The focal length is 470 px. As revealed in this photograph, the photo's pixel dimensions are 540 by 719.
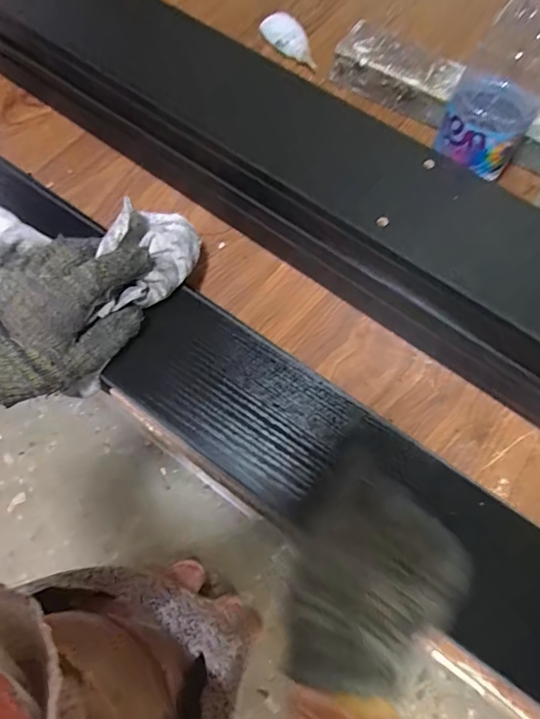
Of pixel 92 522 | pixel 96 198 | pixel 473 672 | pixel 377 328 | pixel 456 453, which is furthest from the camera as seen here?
pixel 92 522

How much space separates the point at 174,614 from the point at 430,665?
0.712 m

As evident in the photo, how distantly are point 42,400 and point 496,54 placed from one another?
122.7 cm

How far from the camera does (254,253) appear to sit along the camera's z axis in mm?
447

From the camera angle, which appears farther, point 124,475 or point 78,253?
point 124,475

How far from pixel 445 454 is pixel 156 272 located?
27.2cm

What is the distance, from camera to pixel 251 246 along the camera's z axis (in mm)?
451

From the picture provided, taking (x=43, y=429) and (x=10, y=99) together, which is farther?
(x=43, y=429)

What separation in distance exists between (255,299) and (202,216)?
0.103 m

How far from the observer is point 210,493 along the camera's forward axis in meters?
1.181

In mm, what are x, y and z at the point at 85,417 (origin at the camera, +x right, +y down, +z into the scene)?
(-480, 150, 1232)

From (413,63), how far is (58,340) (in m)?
0.463

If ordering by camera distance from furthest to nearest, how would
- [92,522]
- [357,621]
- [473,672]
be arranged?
1. [92,522]
2. [473,672]
3. [357,621]

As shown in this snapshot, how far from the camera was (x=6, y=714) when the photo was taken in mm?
207

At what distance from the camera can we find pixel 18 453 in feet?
3.955

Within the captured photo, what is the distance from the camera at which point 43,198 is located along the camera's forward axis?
0.431m

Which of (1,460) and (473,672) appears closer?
(473,672)

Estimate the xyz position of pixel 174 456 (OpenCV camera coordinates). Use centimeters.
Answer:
(-24.0, 24.4, 119.1)

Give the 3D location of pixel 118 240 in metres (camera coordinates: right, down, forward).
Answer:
(-0.111, -0.087, 0.347)

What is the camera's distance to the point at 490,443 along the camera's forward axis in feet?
1.269

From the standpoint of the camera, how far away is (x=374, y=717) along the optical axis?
0.244 m

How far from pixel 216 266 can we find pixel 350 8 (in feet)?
1.336

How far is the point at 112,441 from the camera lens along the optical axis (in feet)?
3.951
